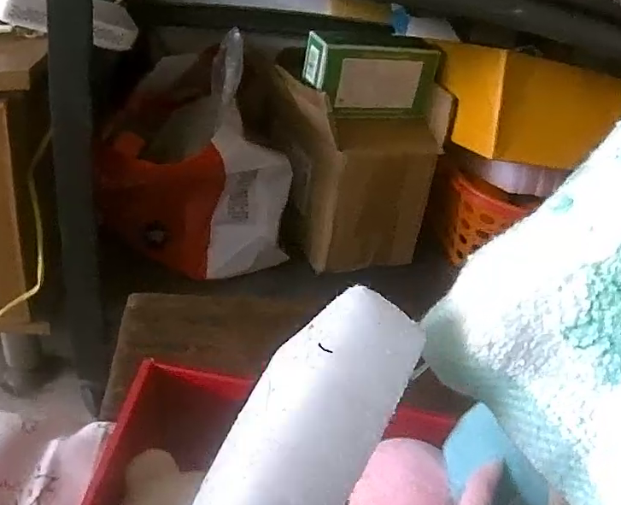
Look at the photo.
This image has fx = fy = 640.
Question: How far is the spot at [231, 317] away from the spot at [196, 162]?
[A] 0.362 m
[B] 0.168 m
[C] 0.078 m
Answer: [B] 0.168 m

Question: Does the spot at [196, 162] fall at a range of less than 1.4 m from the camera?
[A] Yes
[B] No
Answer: [A] Yes

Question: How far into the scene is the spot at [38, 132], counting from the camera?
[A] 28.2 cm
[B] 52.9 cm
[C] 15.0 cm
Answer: [B] 52.9 cm

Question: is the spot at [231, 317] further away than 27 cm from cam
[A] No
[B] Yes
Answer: [B] Yes

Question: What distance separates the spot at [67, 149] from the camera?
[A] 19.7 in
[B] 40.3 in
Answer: [A] 19.7 in

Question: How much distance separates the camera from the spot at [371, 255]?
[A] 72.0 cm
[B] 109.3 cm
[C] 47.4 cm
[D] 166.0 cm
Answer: [A] 72.0 cm

